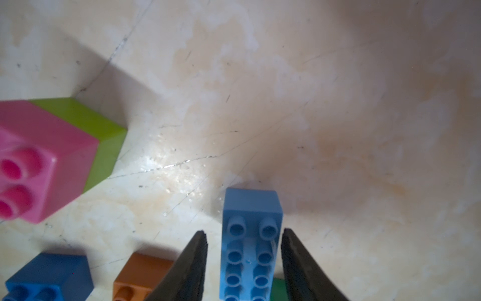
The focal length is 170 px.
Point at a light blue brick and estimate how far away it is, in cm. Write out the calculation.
Position in the image: (252, 209)
Endpoints: (221, 243), (277, 247)
Size in the image = √((277 − 221)² + (247 − 243)²) = 56 px
Actual size ≈ 3.0 cm
Depth = focal length × actual size ÷ size in the image = 170 × 3.0 ÷ 56 = 9.1 cm
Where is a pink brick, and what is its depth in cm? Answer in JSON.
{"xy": [47, 151], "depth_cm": 5.7}
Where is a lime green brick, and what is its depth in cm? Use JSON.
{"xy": [67, 109], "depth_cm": 7.9}
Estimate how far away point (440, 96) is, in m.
0.092
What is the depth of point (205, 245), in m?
0.094
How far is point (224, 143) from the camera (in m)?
0.097
